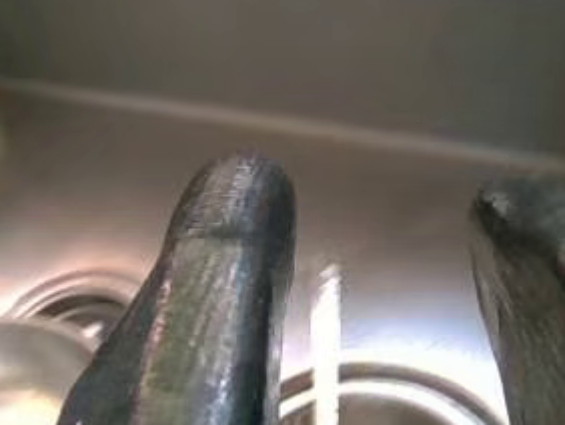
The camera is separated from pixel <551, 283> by 0.073 m.
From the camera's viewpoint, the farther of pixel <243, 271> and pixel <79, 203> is pixel <79, 203>.
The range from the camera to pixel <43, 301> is 0.482 m.
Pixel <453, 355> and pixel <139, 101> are 0.309 m apart.
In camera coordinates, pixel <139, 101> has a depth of 0.603 m.
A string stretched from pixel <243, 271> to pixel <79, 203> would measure 0.488 m.
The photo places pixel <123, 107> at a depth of 0.605 m.
